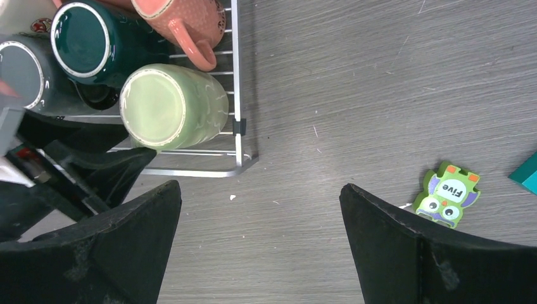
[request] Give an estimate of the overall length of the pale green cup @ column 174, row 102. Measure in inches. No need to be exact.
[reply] around 4 inches
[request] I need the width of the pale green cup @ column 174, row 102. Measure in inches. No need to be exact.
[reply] around 3 inches
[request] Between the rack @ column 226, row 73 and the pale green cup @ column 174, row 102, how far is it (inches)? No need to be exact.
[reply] around 4 inches
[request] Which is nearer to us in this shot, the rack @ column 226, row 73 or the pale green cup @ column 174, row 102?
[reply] the pale green cup
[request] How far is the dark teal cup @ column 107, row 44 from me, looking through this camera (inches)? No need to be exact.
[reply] around 10 inches
